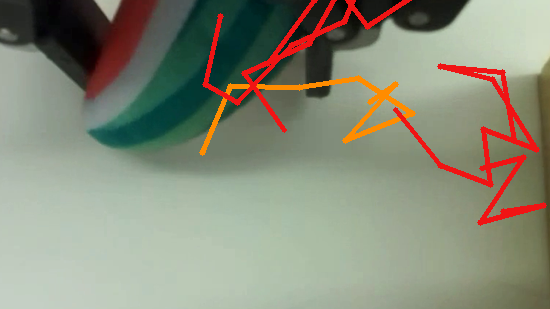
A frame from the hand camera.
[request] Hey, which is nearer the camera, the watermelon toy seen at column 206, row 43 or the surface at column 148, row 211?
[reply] Closer: the watermelon toy seen at column 206, row 43
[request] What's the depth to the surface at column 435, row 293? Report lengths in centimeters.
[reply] Approximately 17.0 centimeters.
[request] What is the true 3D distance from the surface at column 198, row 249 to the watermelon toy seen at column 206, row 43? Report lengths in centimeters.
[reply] Best guess: 6.8 centimeters.
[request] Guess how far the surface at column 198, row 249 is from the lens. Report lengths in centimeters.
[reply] Approximately 16.9 centimeters.
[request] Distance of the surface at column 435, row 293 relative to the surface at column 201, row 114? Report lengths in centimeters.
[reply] Approximately 9.4 centimeters.
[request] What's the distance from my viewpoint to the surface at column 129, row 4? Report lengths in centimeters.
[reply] It's roughly 14.6 centimeters from the lens.
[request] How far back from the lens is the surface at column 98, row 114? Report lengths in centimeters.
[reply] Looks like 15.0 centimeters.
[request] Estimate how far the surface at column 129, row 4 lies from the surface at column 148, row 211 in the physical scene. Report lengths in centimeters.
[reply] 6.3 centimeters or so.
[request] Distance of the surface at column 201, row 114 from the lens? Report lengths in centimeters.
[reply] I'd say 14.9 centimeters.
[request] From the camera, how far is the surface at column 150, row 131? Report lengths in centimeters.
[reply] 14.9 centimeters, roughly.
